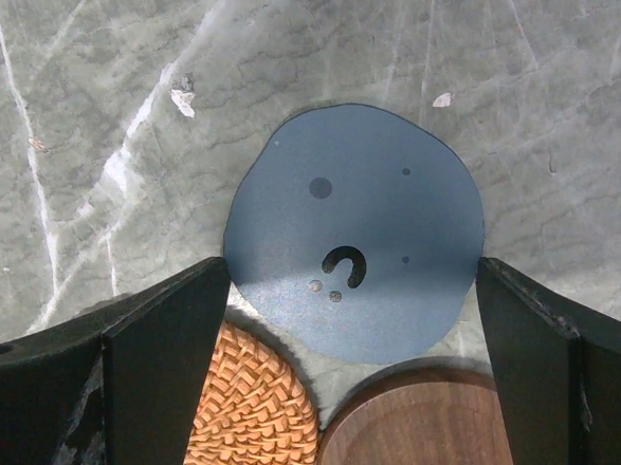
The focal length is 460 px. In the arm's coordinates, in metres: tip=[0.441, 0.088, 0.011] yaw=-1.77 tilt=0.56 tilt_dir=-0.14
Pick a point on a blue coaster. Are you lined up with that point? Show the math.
Blue coaster: at (355, 233)
Going straight down, the gripper lands at: (351, 265)
Gap right in the picture ~ 0.001 m
Gap up in the picture ~ 0.010 m
Picture right, in the arm's axes = (cos(yaw), sin(yaw)) = (cos(-1.77), sin(-1.77)) = (-0.198, -0.980)
Picture up, in the arm's axes = (-sin(yaw), cos(yaw)) = (0.980, -0.198)
Move = gap right * picture right + gap up * picture up = 0.001 * (-0.198, -0.980) + 0.010 * (0.980, -0.198) = (0.010, -0.003) m
Goal = tip + move = (0.441, 0.088) + (0.010, -0.003) = (0.451, 0.085) m
Distance to move = sqrt(0.010**2 + (-0.003)**2) = 0.010 m
Lined up (within 0.02 m)? 0.010 < 0.02, so yes
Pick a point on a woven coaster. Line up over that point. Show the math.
Woven coaster: at (256, 414)
Going straight down, the gripper lands at: (351, 265)
Gap right in the picture ~ -0.036 m
Gap up in the picture ~ -0.059 m
Picture right, in the arm's axes = (cos(yaw), sin(yaw)) = (cos(-1.77), sin(-1.77)) = (-0.198, -0.980)
Picture up, in the arm's axes = (-sin(yaw), cos(yaw)) = (0.980, -0.198)
Move = gap right * picture right + gap up * picture up = -0.036 * (-0.198, -0.980) + (-0.059) * (0.980, -0.198) = (-0.051, 0.047) m
Goal = tip + move = (0.441, 0.088) + (-0.051, 0.047) = (0.390, 0.135) m
Distance to move = sqrt((-0.051)**2 + 0.047**2) = 0.069 m
Already lined up (within 0.02 m)? 0.069 >= 0.02, so no
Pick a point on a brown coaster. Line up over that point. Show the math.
Brown coaster: at (421, 420)
Going straight down, the gripper lands at: (351, 265)
Gap right in the picture ~ 0.025 m
Gap up in the picture ~ -0.062 m
Picture right, in the arm's axes = (cos(yaw), sin(yaw)) = (cos(-1.77), sin(-1.77)) = (-0.198, -0.980)
Picture up, in the arm's axes = (-sin(yaw), cos(yaw)) = (0.980, -0.198)
Move = gap right * picture right + gap up * picture up = 0.025 * (-0.198, -0.980) + (-0.062) * (0.980, -0.198) = (-0.066, -0.012) m
Goal = tip + move = (0.441, 0.088) + (-0.066, -0.012) = (0.375, 0.076) m
Distance to move = sqrt((-0.066)**2 + (-0.012)**2) = 0.067 m
Already lined up (within 0.02 m)? 0.067 >= 0.02, so no
